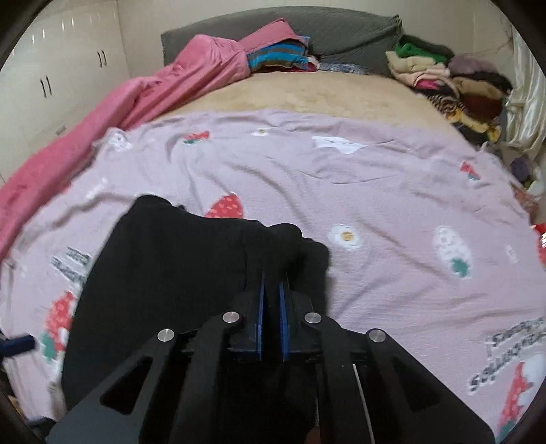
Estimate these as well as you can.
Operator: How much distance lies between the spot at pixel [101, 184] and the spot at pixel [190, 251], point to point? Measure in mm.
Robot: about 331 mm
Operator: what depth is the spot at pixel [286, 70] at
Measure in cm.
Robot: about 112 cm
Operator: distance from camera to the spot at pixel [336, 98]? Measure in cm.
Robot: about 62 cm
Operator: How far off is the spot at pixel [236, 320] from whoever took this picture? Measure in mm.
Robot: about 73 mm
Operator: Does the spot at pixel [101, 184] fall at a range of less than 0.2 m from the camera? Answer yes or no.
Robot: no
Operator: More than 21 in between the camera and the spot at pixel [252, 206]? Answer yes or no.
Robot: no
